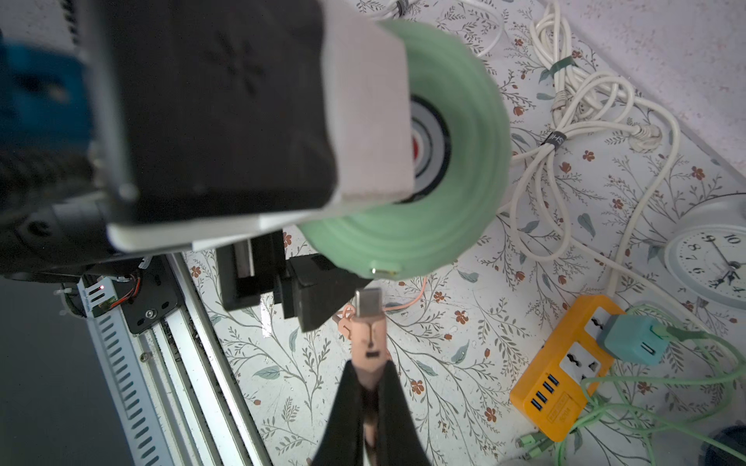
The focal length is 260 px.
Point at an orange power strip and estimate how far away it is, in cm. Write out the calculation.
Location: (548, 397)
Edge pixels: (533, 421), (612, 302)
Span in the image = √((612 − 533)² + (421 − 302)²) = 143 px
Actual span ≈ 15.8 cm
Depth = focal length × actual span / span in the image = 260 × 15.8 / 143 = 28.7 cm
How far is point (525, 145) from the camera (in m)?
0.392
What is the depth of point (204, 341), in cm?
34.1
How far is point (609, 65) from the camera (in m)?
0.431
